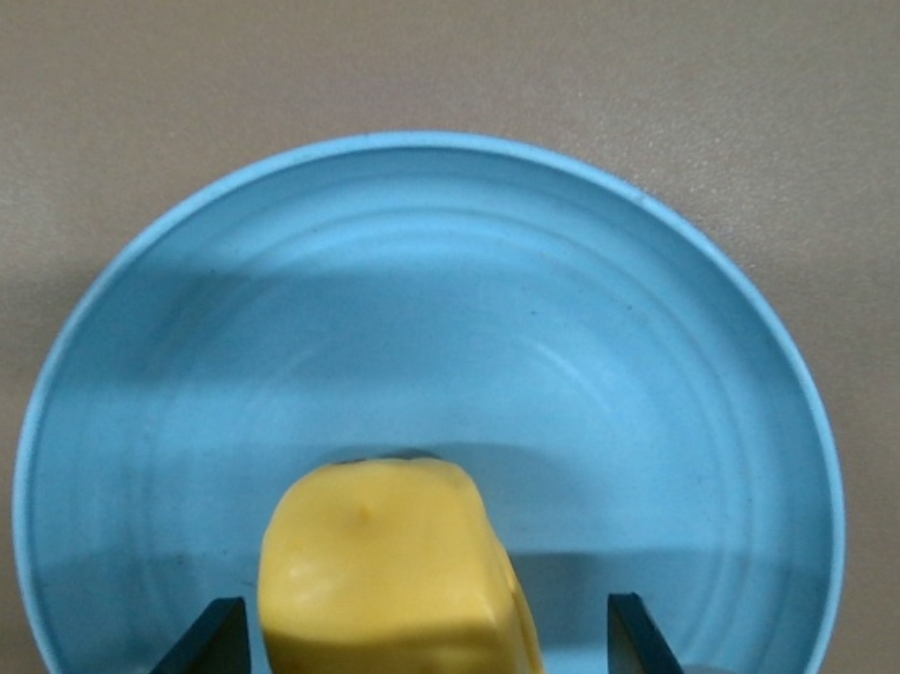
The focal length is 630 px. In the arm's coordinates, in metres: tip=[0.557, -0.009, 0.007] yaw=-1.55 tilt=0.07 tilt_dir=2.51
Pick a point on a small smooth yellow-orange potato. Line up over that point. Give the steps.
Small smooth yellow-orange potato: at (403, 616)
Where the gripper would land: (428, 613)
Gap right in the picture: about -0.002 m
Gap up in the picture: about 0.020 m
Picture right, in the arm's axes = (cos(yaw), sin(yaw)) = (cos(-1.55), sin(-1.55)) = (0.021, -1.000)
Picture up, in the arm's axes = (-sin(yaw), cos(yaw)) = (1.000, 0.021)
Move = gap right * picture right + gap up * picture up = -0.002 * (0.021, -1.000) + 0.020 * (1.000, 0.021) = (0.020, 0.002) m
Target = tip + move = (0.557, -0.009) + (0.020, 0.002) = (0.577, -0.007) m
Length of the move = sqrt(0.020^2 + 0.002^2) = 0.02010 m
Lined up before moving (within 0.02 m)? 0.02010 >= 0.02, so no
